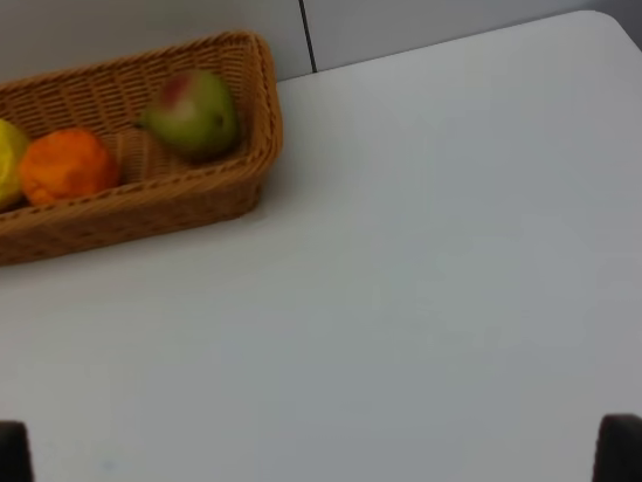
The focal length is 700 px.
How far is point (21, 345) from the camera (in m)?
0.514
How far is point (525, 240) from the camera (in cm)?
48.2
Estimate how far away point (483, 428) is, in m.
0.399
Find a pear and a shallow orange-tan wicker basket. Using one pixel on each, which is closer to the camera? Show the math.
Pear: pixel (191, 115), depth ~ 54.7 cm
Shallow orange-tan wicker basket: pixel (167, 194), depth ~ 49.4 cm
Comparison: 49.4 < 54.7
Closer: shallow orange-tan wicker basket
